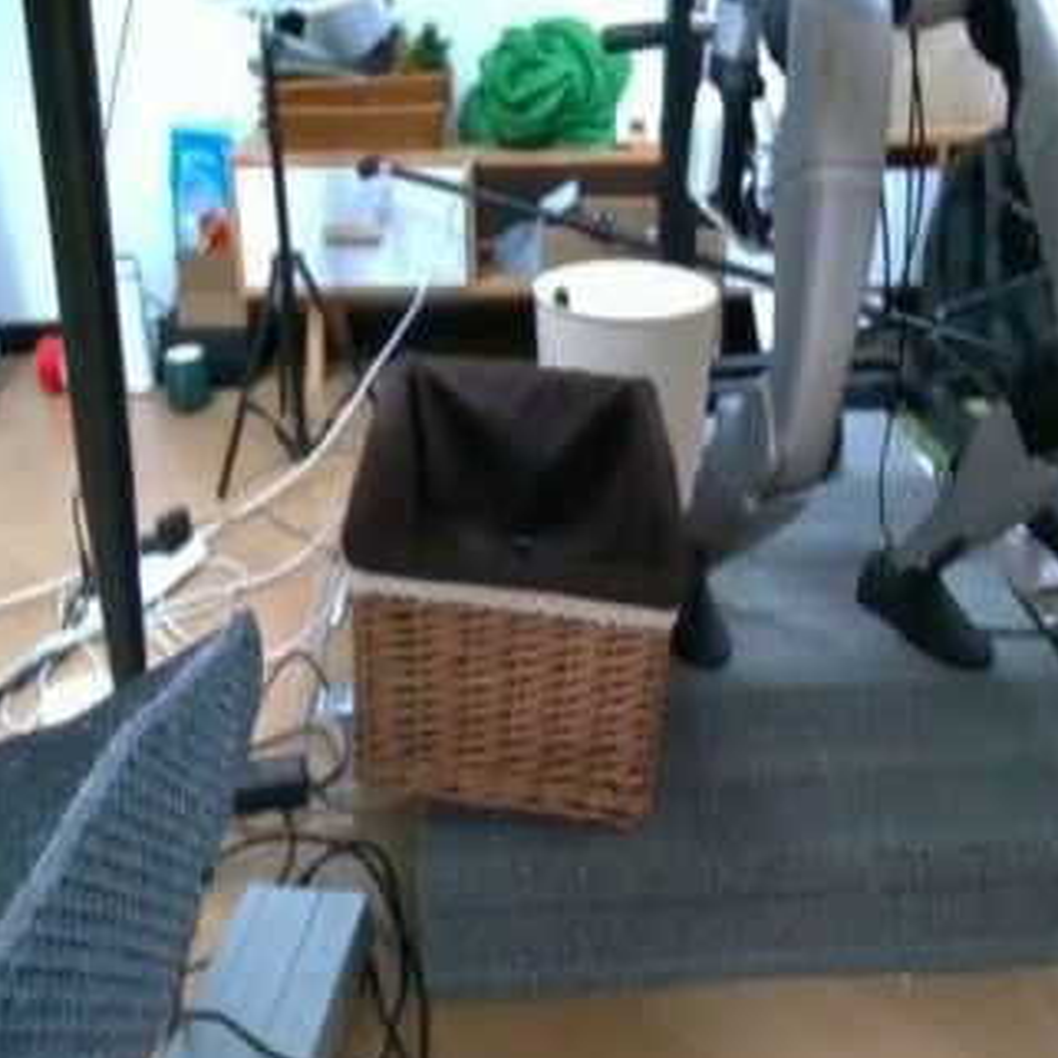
> I need the actual distance from the grey rug located at (868, 809) to the wicker basket located at (502, 697), not the on-screen one. Measure in m. A rough figure will do. Just the number.
0.39
> What's the depth to the grey rug (m)? A rough figure will do. Just the number.
1.09
> What length does the wicker basket have (m)? A rough figure will do. Just the number.
0.29
